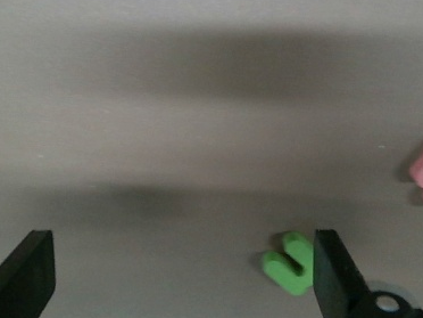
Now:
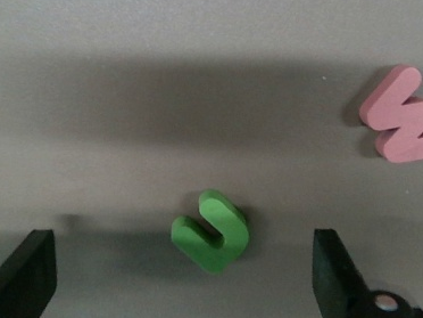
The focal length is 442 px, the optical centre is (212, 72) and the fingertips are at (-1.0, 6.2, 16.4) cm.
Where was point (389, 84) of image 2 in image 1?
out of view
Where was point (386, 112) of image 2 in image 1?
out of view
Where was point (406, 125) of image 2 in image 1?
out of view
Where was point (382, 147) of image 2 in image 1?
out of view
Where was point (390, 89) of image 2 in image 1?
out of view
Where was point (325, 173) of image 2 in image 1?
[382, 218]
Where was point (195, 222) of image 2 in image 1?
[280, 256]
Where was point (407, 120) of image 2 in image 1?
out of view
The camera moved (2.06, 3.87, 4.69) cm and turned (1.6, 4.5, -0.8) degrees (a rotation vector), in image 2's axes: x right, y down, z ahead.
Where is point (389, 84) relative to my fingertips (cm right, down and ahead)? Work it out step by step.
In image 1: out of view, so can't triangulate
Depth by eye ≈ 15.3 cm
Right of the camera = (x − centre x) × depth / focal length = (389 − 212) × 15.3 / 442 = 6.1 cm
Down from the camera = (y − centre y) × depth / focal length = (84 − 72) × 15.3 / 442 = 0.4 cm
Offset = (right, down, depth) − fingertips = (6.1, 0.4, 15.3) − (-1.0, 6.2, 16.4) = (7.1, -5.8, -1.1) cm
Between the fingers? no
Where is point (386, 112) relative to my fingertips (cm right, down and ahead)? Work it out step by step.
In image 1: out of view, so can't triangulate
Depth by eye ≈ 15.3 cm
Right of the camera = (x − centre x) × depth / focal length = (386 − 212) × 15.3 / 442 = 6.0 cm
Down from the camera = (y − centre y) × depth / focal length = (112 − 72) × 15.3 / 442 = 1.4 cm
Offset = (right, down, depth) − fingertips = (6.0, 1.4, 15.3) − (-1.0, 6.2, 16.4) = (7.0, -4.8, -1.1) cm
Between the fingers? no
